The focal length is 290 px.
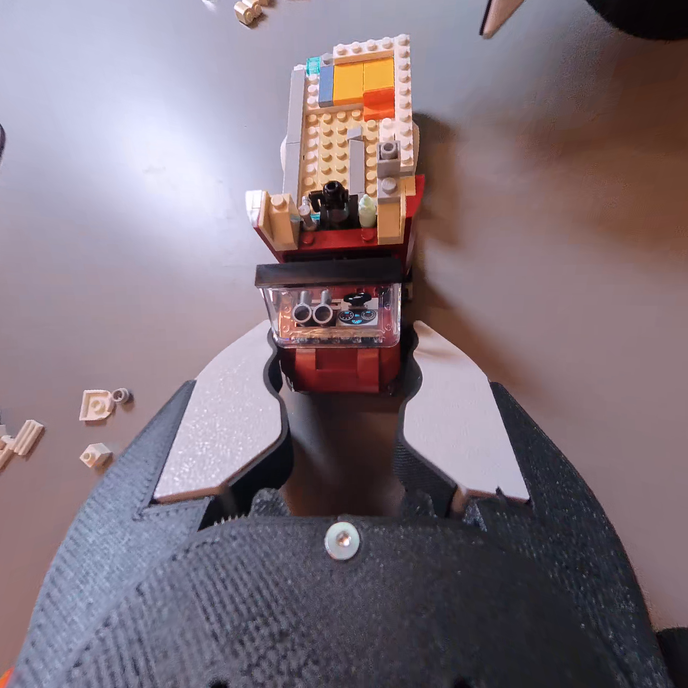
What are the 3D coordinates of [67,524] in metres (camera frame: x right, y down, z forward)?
(-0.137, 0.090, 0.143)

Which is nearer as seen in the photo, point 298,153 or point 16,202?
point 298,153

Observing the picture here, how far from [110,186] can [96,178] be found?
1.3 centimetres

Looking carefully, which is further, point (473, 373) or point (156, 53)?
point (156, 53)

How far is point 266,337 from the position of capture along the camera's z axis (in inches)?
4.40

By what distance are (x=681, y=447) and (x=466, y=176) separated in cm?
16.9

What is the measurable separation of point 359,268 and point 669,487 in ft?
0.547

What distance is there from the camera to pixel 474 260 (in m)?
0.157

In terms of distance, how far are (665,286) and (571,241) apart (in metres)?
0.049

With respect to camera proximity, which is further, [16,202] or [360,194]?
[16,202]

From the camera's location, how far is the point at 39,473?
15.0 cm

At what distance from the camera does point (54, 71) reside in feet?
0.698

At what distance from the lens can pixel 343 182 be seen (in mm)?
142

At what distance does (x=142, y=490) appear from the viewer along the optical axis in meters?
0.061

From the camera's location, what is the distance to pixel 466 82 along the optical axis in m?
0.181

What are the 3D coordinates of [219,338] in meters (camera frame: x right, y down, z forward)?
(-0.069, -0.003, 0.159)

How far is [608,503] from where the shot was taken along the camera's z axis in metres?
0.128

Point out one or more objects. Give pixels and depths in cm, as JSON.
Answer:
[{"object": "grey table", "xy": [130, 186], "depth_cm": 18.5}, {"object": "brick-built truck", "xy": [346, 167], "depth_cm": 14.5}]
